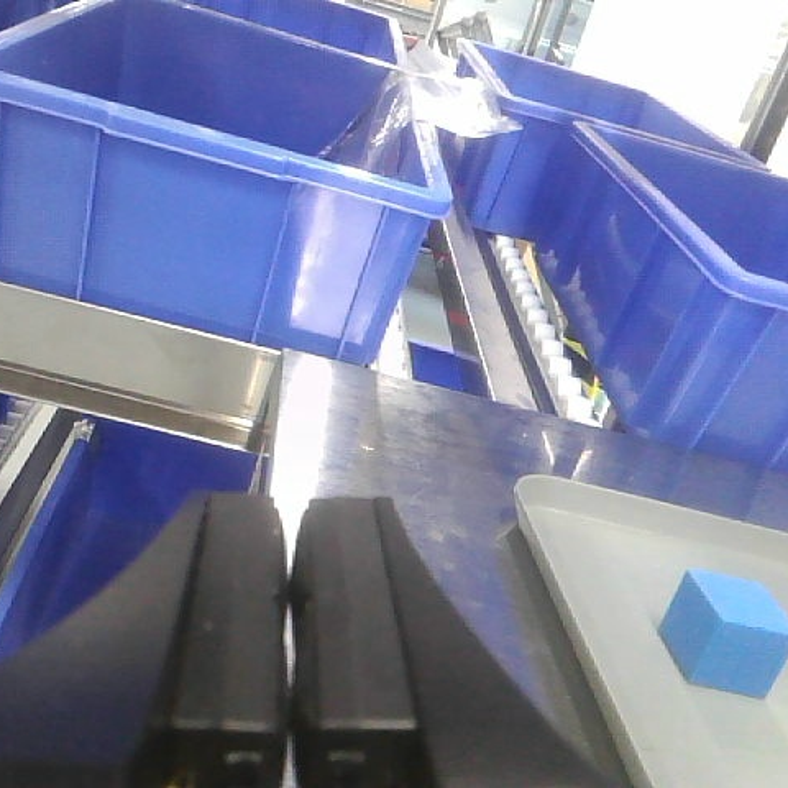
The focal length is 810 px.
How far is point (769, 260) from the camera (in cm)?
94.4
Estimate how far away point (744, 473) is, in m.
0.61
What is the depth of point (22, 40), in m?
0.63
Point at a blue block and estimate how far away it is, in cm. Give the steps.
Location: (731, 631)
Edges: (713, 687), (744, 579)
Size in pixels = sqrt((744 - 713)^2 + (687 - 579)^2) = 112 px
Physical size ≈ 4.9 cm
Depth = focal length * physical size / size in pixels = 810 * 4.9 / 112 = 35.4 cm
